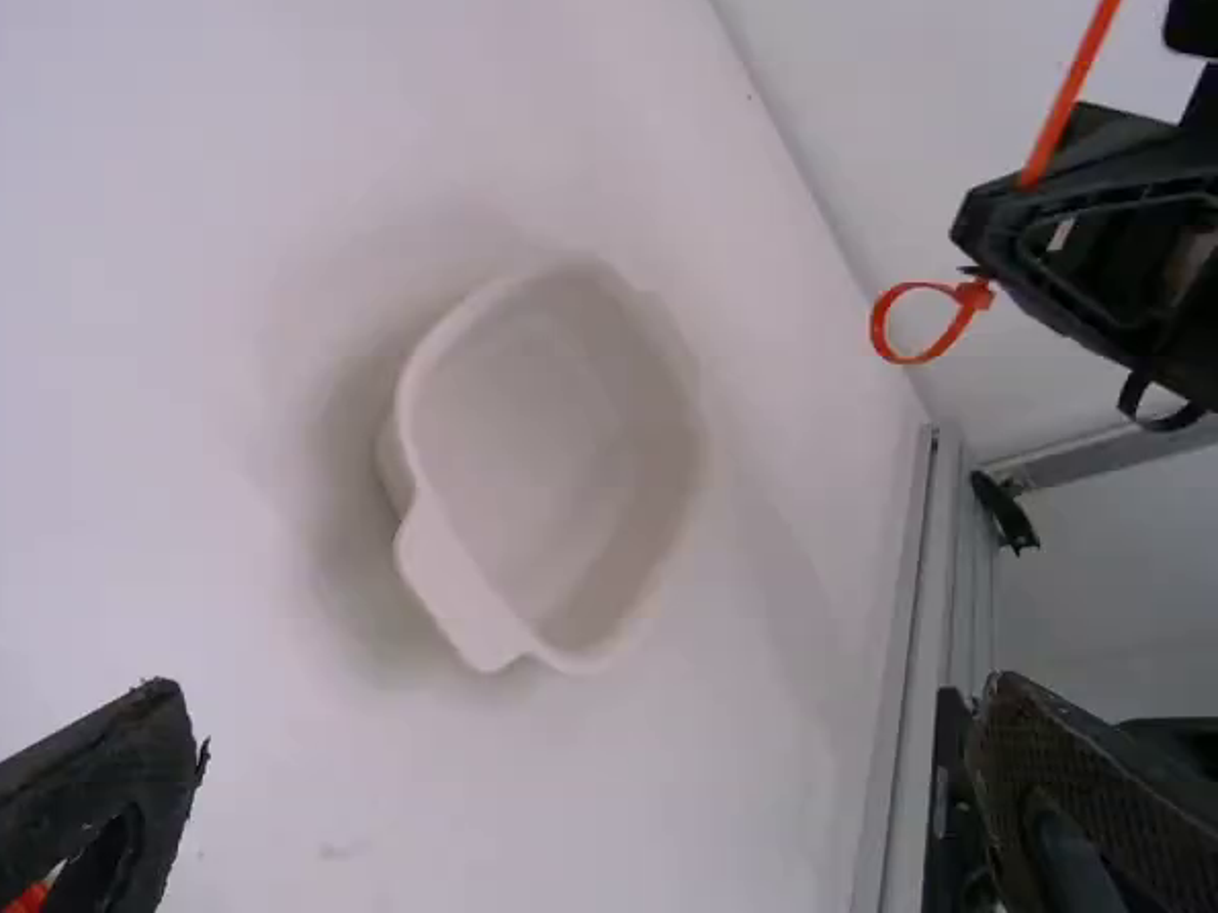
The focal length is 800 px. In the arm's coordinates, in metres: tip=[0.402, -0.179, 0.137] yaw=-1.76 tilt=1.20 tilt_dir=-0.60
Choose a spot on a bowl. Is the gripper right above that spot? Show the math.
Bowl: pixel (541, 463)
Spot straight below the gripper: (93, 829)
Offset right in the picture ≈ 0.145 m
Offset up in the picture ≈ 0.162 m
Picture right, in the arm's axes = (cos(yaw), sin(yaw)) = (cos(-1.76), sin(-1.76)) = (-0.188, -0.982)
Picture up, in the arm's axes = (-sin(yaw), cos(yaw)) = (0.982, -0.188)
Move = offset right · picture right + offset up · picture up = 0.145 · (-0.188, -0.982) + 0.162 · (0.982, -0.188) = (0.132, -0.173) m
New position = tip + move = (0.402, -0.179) + (0.132, -0.173) = (0.534, -0.352) m
Distance to move = √(0.132² + (-0.173)²) = 0.218 m
Lined up (within 0.02 m)? 0.218 ≥ 0.02, so no
